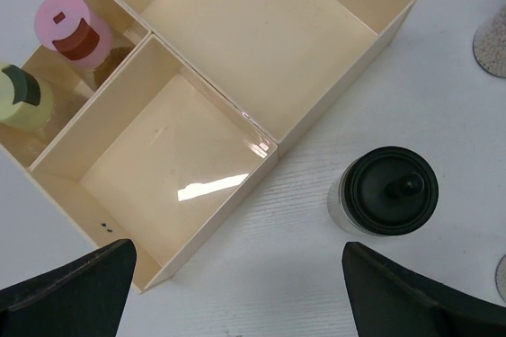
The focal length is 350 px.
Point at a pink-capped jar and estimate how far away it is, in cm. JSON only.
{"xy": [75, 28], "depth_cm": 26.5}
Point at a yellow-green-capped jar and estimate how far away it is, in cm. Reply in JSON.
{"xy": [11, 94], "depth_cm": 26.7}
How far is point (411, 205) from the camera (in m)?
0.232
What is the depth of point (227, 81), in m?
0.361
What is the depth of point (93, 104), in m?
0.303
